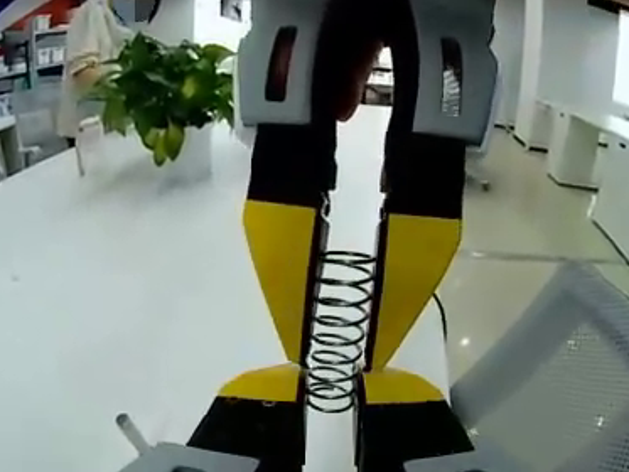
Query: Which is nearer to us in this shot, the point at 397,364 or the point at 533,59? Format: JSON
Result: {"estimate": "point at 397,364"}
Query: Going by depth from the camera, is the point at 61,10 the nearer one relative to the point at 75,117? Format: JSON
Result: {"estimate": false}
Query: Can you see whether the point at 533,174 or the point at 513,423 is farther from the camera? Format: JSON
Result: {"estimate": "point at 533,174"}
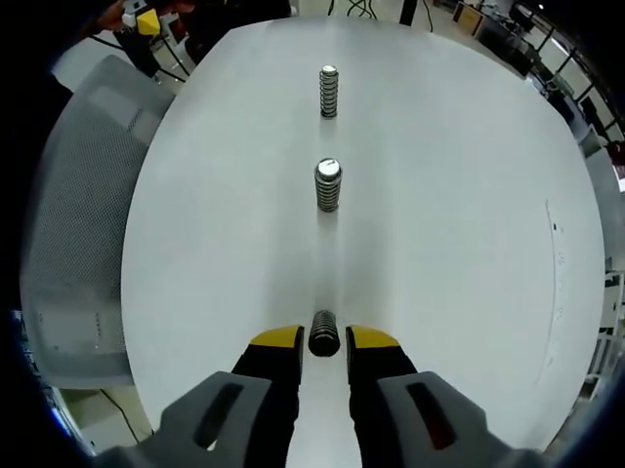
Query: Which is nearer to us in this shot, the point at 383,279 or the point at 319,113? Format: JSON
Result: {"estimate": "point at 383,279"}
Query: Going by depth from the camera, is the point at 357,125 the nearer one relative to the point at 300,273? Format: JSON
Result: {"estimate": false}
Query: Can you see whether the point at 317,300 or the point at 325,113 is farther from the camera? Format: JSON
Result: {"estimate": "point at 325,113"}
